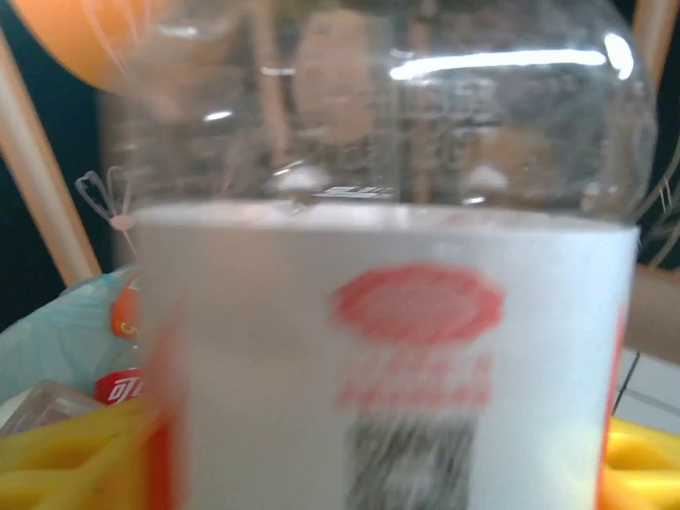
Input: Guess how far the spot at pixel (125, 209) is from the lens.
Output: 55.8 cm.
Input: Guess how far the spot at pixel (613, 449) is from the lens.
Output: 7.0 cm.
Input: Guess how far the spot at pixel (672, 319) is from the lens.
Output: 64.6 cm.
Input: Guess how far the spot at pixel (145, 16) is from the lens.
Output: 51.2 cm.
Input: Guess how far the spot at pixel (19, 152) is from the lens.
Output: 46.0 cm.
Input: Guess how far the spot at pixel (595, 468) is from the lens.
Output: 6.1 cm.
